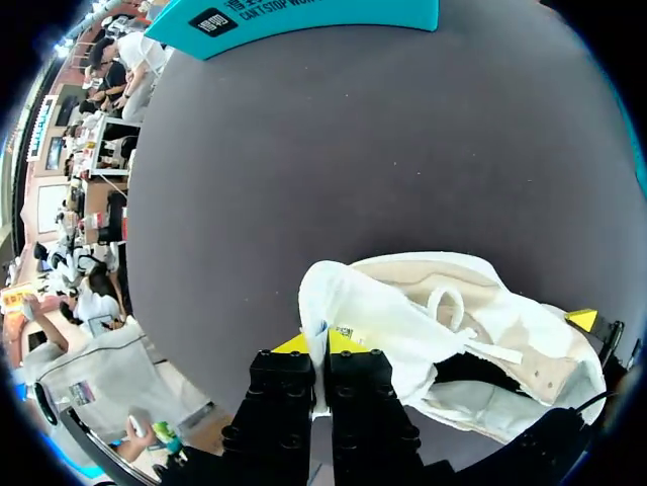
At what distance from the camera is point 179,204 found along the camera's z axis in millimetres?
259

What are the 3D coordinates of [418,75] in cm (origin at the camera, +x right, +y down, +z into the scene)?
(8.7, -15.5, 13.1)

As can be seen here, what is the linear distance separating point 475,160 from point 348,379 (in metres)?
0.175

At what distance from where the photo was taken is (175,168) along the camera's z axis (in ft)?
0.845

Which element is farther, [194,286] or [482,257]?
[194,286]

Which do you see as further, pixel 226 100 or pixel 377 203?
pixel 226 100

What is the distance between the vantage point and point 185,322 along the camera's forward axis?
293mm

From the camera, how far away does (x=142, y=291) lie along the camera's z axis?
363mm

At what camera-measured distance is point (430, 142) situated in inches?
5.54

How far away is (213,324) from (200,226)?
136 mm

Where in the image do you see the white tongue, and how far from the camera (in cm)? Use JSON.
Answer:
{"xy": [354, 305], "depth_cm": 12.6}

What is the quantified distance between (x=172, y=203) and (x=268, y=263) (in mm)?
204

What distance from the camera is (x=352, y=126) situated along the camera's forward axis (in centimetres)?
16.2

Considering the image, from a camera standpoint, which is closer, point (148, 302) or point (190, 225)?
point (190, 225)

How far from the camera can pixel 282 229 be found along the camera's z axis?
19.8cm

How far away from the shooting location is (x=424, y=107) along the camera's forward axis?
137 mm

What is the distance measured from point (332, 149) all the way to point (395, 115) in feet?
0.208

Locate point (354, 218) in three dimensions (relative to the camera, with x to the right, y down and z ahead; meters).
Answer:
(0.027, -0.024, 0.172)
